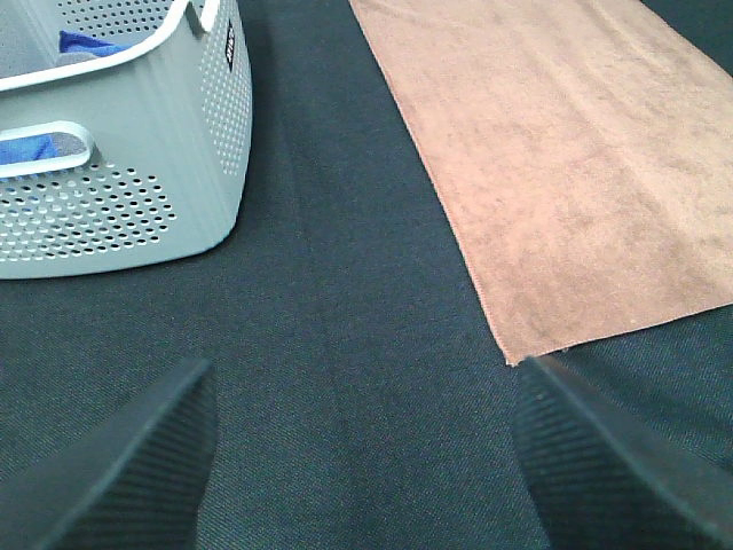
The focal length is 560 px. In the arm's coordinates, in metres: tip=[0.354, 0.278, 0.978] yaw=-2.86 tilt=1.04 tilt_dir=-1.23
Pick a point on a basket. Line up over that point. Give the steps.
Basket: at (115, 219)
Going straight down, the gripper lands: below the picture
Offset right in the picture ≈ -0.199 m
Offset up in the picture ≈ 0.233 m
Picture right, in the arm's axes = (cos(yaw), sin(yaw)) = (cos(-2.86), sin(-2.86)) = (-0.961, -0.278)
Picture up, in the arm's axes = (-sin(yaw), cos(yaw)) = (0.278, -0.961)
Move = offset right × picture right + offset up × picture up = -0.199 × (-0.961, -0.278) + 0.233 × (0.278, -0.961) = (0.256, -0.169) m
Goal = tip + move = (0.354, 0.278) + (0.256, -0.169) = (0.610, 0.109) m
Distance to move = √(0.256² + (-0.169)²) = 0.307 m
Already lined up (within 0.02 m)? 0.307 ≥ 0.02, so no
